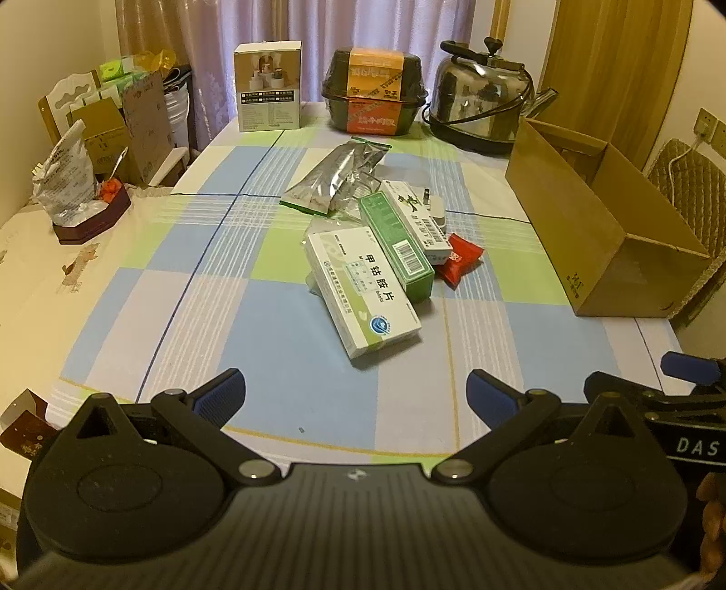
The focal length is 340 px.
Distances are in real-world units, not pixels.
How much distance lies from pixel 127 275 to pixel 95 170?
0.989m

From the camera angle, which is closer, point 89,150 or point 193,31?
point 89,150

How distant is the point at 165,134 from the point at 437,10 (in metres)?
1.360

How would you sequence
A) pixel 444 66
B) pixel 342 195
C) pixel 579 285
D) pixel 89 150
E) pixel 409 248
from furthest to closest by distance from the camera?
pixel 89 150
pixel 444 66
pixel 342 195
pixel 579 285
pixel 409 248

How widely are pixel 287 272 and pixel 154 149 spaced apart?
3.891ft

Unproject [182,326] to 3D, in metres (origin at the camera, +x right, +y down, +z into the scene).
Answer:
(-0.182, 0.038, 0.320)

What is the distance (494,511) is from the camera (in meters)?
0.047

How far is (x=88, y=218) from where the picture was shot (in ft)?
2.566

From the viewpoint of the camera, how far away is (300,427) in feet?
0.865

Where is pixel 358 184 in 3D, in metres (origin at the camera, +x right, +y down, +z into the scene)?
(0.003, -0.145, 0.446)

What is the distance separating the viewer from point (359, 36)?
1.289 meters

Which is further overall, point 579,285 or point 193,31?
point 193,31

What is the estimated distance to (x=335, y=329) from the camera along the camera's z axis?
334mm

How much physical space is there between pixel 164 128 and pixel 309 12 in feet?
2.805

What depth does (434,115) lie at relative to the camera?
0.656 metres

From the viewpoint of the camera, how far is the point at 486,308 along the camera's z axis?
36.1cm

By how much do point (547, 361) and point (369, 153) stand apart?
388 mm

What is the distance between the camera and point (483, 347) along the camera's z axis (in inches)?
12.86

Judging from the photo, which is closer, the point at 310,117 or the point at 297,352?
the point at 297,352

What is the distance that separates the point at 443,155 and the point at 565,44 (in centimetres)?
53.1

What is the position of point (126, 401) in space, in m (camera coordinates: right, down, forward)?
(-0.219, 0.106, 0.254)

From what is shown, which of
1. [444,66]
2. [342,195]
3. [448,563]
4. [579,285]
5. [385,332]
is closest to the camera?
[448,563]

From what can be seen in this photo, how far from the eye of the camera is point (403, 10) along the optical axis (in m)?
1.147
